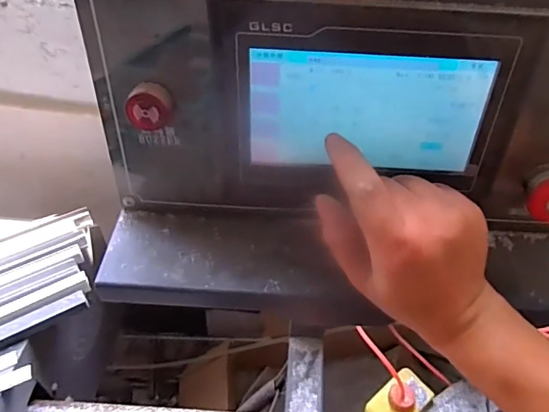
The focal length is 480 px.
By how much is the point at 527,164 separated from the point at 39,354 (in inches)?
30.15

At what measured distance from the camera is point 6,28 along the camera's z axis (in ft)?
2.455

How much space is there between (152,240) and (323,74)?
18.4 centimetres

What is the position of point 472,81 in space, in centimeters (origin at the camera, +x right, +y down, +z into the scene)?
(12.6, -8.0, 29.0)

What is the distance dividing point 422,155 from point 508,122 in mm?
60

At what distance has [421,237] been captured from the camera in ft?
0.881

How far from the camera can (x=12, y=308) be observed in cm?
74.6

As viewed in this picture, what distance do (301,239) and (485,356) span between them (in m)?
0.147

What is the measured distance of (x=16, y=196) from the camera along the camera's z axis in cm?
111.5

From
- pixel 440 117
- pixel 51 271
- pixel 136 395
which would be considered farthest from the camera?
pixel 136 395

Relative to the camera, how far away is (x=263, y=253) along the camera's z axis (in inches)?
14.41

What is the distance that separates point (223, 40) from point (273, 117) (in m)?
0.061

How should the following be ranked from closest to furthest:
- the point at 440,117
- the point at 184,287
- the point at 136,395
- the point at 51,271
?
the point at 440,117 < the point at 184,287 < the point at 51,271 < the point at 136,395

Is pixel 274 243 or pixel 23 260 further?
pixel 23 260

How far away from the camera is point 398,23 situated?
26.7cm

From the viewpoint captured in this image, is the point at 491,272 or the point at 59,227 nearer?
the point at 491,272

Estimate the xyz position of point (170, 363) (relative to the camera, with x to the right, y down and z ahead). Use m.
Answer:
(-0.323, 0.489, 1.574)

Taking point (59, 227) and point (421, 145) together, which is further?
point (59, 227)

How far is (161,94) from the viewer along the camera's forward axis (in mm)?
303

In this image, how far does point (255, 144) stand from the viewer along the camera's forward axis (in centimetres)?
33.2

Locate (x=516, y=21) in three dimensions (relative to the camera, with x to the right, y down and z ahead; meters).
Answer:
(0.139, -0.106, 0.257)

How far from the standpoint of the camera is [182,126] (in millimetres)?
332
